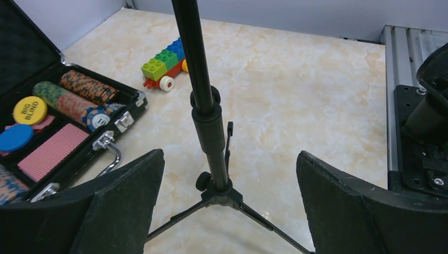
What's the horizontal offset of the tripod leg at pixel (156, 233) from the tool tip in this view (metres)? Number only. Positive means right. -0.085
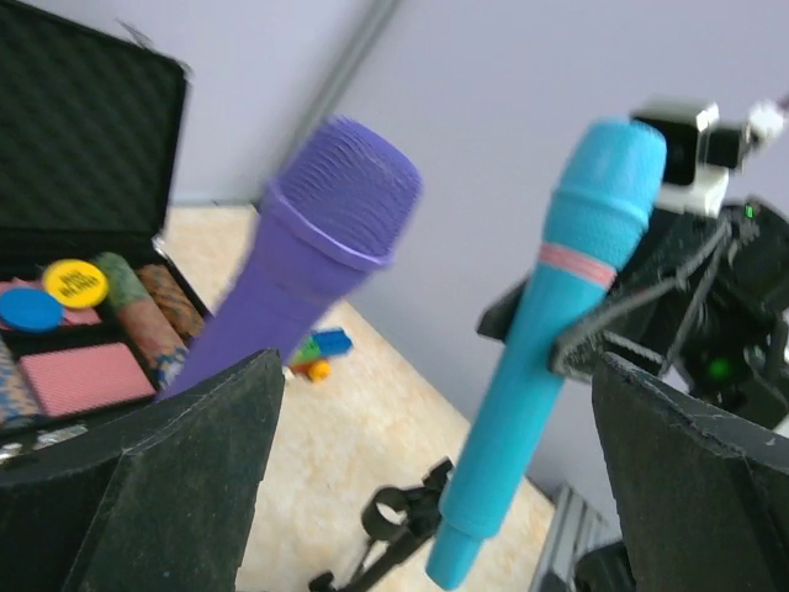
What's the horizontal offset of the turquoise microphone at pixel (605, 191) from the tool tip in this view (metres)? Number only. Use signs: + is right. 0.073
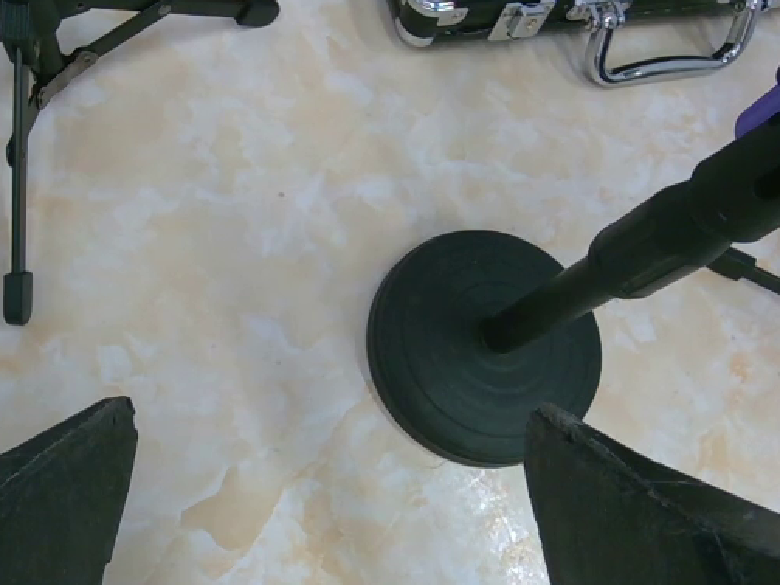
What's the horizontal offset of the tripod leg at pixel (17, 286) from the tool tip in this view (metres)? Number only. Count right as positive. -0.123
